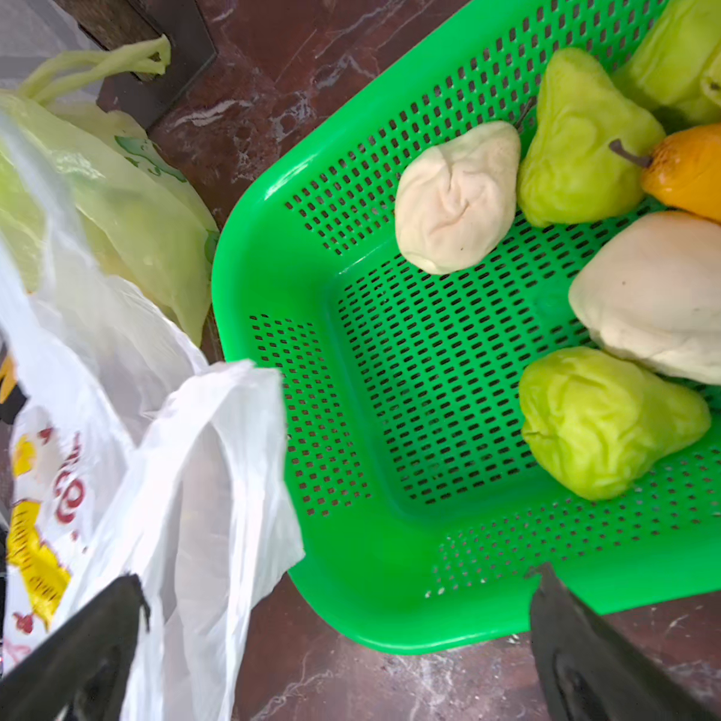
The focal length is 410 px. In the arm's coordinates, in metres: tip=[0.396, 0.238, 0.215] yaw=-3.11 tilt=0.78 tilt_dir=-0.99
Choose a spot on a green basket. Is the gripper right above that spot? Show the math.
Green basket: pixel (435, 514)
Spot straight below the gripper: (468, 496)
Gap right in the image ≈ -0.022 m
Gap up in the image ≈ -0.012 m
Image right, in the arm's axes = (cos(yaw), sin(yaw)) = (cos(-3.11), sin(-3.11)) = (-1.000, -0.032)
Image up, in the arm's axes = (-sin(yaw), cos(yaw)) = (0.032, -1.000)
Move = gap right × image right + gap up × image up = -0.022 × (-1.000, -0.032) + (-0.012) × (0.032, -1.000) = (0.022, 0.013) m
New position = tip + move = (0.396, 0.238) + (0.022, 0.013) = (0.418, 0.251) m
Distance to move = √(0.022² + 0.013²) = 0.026 m
Lined up (within 0.02 m)? 0.026 ≥ 0.02, so no
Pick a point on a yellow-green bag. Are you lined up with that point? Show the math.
Yellow-green bag: pixel (150, 229)
Spot straight below the gripper: (468, 496)
Gap right in the image ≈ -0.214 m
Gap up in the image ≈ 0.182 m
Image right, in the arm's axes = (cos(yaw), sin(yaw)) = (cos(-3.11), sin(-3.11)) = (-1.000, -0.032)
Image up, in the arm's axes = (-sin(yaw), cos(yaw)) = (0.032, -1.000)
Move = gap right × image right + gap up × image up = -0.214 × (-1.000, -0.032) + 0.182 × (0.032, -1.000) = (0.220, -0.175) m
New position = tip + move = (0.396, 0.238) + (0.220, -0.175) = (0.616, 0.063) m
Distance to move = √(0.220² + (-0.175)²) = 0.281 m
Lined up (within 0.02 m)? 0.281 ≥ 0.02, so no
